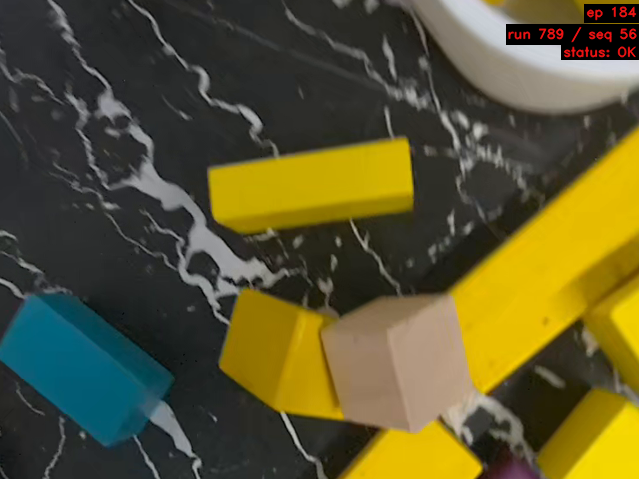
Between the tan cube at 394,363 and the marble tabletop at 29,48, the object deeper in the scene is the marble tabletop.
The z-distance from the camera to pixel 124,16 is 22.3 centimeters.
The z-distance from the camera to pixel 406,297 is 18.0 centimeters.
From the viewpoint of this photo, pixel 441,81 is 20.4 centimeters away.
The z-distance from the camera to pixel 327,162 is 17.6 centimeters.
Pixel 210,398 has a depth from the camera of 20.4 centimeters.
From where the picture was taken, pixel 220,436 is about 20.1 centimeters away.
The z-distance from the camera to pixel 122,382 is 18.3 centimeters.
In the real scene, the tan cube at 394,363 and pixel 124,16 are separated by 15.5 centimeters, point to point.
